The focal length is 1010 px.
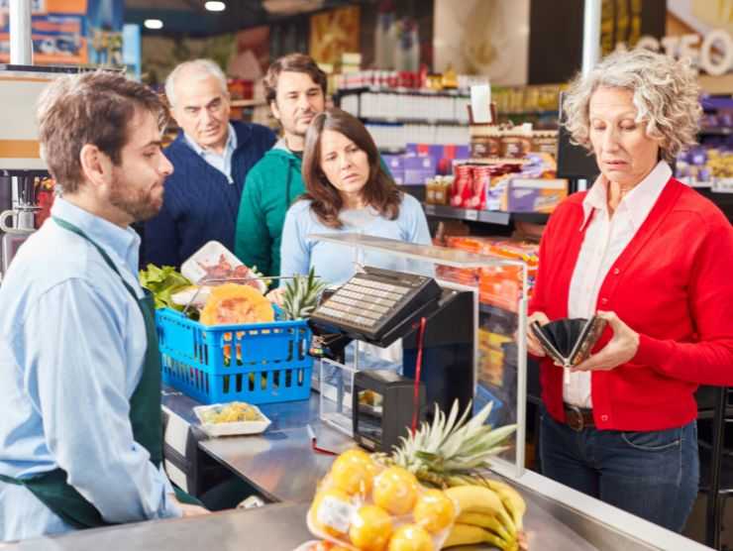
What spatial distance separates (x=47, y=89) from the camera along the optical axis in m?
2.04

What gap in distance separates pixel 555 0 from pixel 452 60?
2.15 meters

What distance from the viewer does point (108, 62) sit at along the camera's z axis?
34.3ft

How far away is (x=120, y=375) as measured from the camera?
1926 millimetres

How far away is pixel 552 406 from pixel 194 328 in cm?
103

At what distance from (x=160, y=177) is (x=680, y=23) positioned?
36.6 feet

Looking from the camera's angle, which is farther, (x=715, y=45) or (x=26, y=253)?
(x=715, y=45)

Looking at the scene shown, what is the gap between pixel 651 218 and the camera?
252cm

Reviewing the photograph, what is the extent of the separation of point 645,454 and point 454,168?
2.95m

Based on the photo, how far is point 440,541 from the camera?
1606 millimetres

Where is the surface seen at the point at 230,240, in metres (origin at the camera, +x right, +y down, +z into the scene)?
(-0.59, -0.15, 4.38)

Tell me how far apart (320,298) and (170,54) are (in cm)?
1390

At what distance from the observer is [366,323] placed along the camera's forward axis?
212cm

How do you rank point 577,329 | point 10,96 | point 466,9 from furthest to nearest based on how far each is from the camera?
point 466,9 > point 10,96 > point 577,329

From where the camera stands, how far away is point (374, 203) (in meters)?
3.67

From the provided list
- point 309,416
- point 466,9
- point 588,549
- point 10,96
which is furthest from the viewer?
point 466,9

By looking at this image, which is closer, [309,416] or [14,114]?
[309,416]

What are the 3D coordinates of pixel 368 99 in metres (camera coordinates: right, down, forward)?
(0.02, -1.71, 9.80)

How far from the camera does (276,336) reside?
2.88 m

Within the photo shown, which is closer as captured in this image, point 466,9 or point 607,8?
point 607,8

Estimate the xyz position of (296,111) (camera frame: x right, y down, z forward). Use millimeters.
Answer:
(-297, -697, 4297)

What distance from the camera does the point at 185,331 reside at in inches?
116

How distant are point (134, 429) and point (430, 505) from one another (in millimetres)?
723
